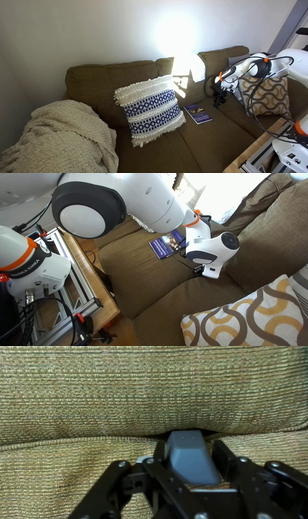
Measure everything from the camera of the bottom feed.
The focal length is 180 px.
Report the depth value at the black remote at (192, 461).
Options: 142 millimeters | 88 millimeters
142 millimeters
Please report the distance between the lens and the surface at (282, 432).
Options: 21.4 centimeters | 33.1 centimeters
21.4 centimeters
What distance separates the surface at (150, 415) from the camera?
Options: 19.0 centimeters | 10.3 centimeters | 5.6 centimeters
19.0 centimeters
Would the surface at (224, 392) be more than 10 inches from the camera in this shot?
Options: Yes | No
No
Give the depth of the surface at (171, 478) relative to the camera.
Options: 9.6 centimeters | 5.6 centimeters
9.6 centimeters
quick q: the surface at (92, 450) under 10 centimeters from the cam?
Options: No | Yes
No
